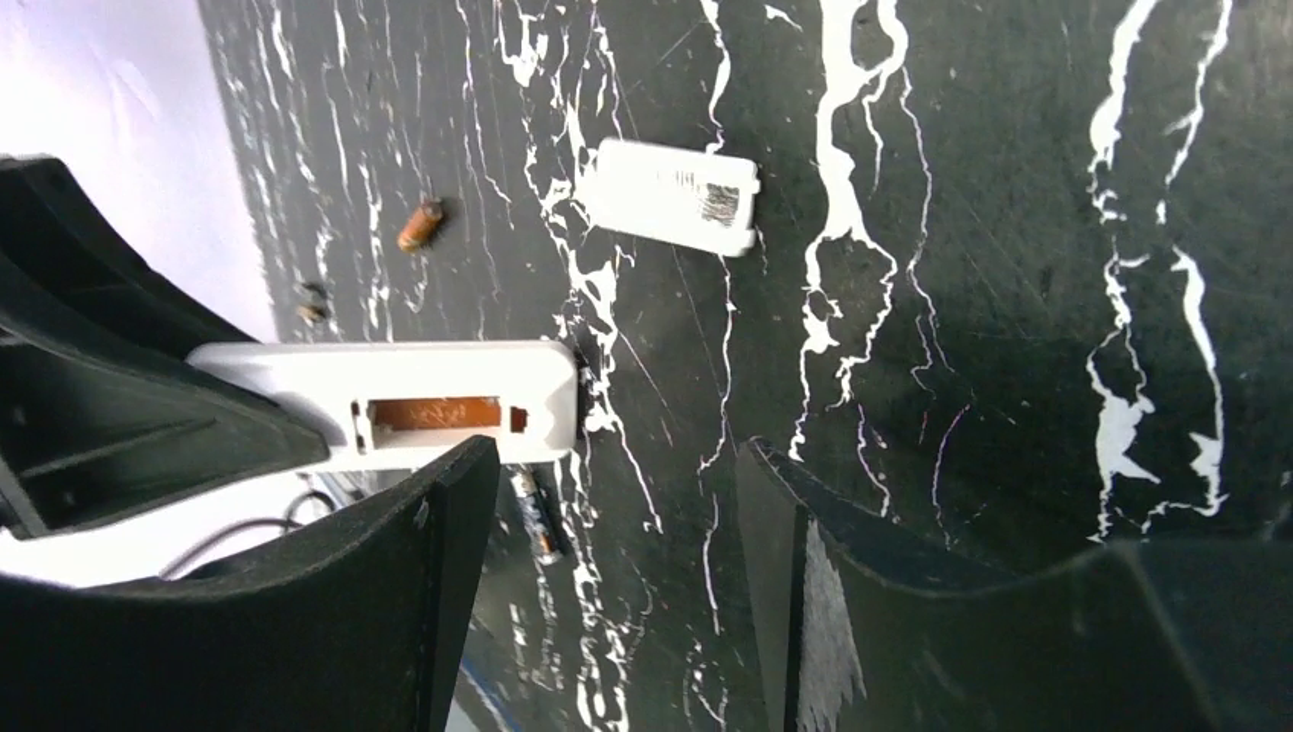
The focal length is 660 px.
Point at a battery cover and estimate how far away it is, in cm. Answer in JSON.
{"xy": [671, 194], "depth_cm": 18.4}
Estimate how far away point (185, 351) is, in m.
0.223
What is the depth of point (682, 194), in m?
0.181
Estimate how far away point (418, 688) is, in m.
0.099
